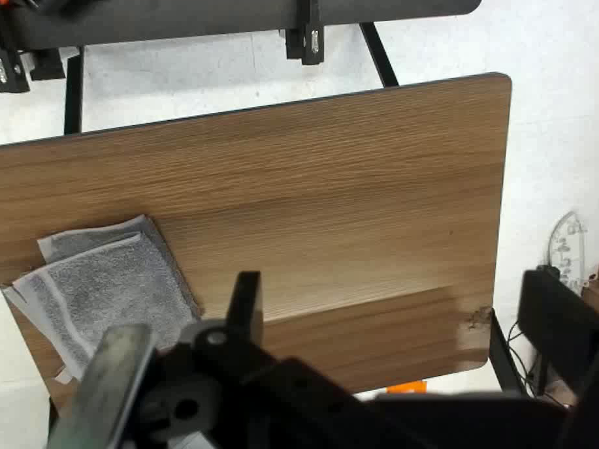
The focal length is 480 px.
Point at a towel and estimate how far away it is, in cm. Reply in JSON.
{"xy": [110, 287], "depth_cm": 53.9}
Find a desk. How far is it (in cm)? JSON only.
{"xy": [319, 183], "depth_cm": 55.5}
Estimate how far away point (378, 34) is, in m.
1.008
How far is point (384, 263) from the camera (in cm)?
61.9
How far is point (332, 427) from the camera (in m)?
0.079
